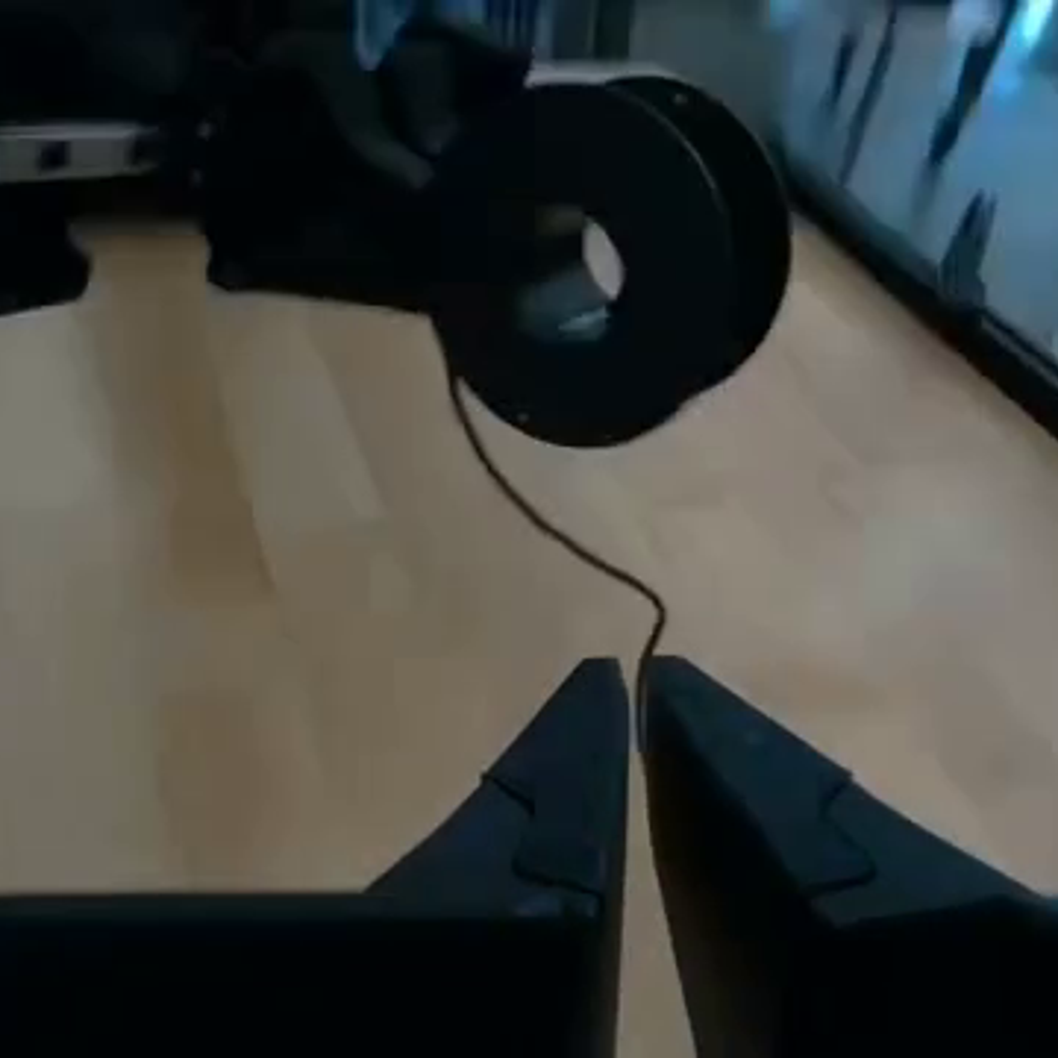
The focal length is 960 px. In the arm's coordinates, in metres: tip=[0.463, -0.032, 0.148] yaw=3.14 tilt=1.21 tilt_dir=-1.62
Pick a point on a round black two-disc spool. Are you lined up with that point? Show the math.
Round black two-disc spool: pixel (583, 365)
Where the gripper would land if it went straight down: below the picture
Gap right in the picture ≈ -0.001 m
Gap up in the picture ≈ 0.099 m
Picture right, in the arm's axes = (cos(yaw), sin(yaw)) = (cos(3.14), sin(3.14)) = (-1.000, 0.002)
Picture up, in the arm's axes = (-sin(yaw), cos(yaw)) = (-0.002, -1.000)
Move = gap right × picture right + gap up × picture up = -0.001 × (-1.000, 0.002) + 0.099 × (-0.002, -1.000) = (0.001, -0.099) m
New position = tip + move = (0.463, -0.032) + (0.001, -0.099) = (0.464, -0.131) m
Length of the move = √(0.001² + (-0.099)²) = 0.099 m
Lined up (within 0.02 m)? 0.099 ≥ 0.02, so no
